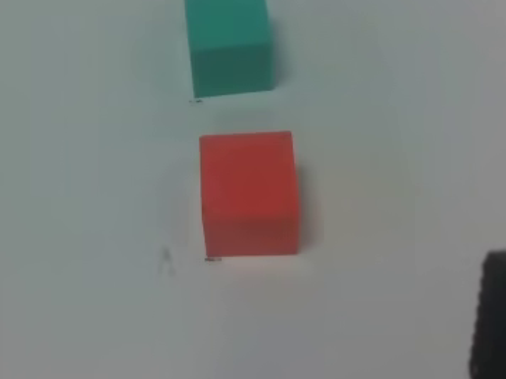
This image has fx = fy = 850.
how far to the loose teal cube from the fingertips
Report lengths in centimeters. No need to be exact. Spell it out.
Twenty-eight centimetres
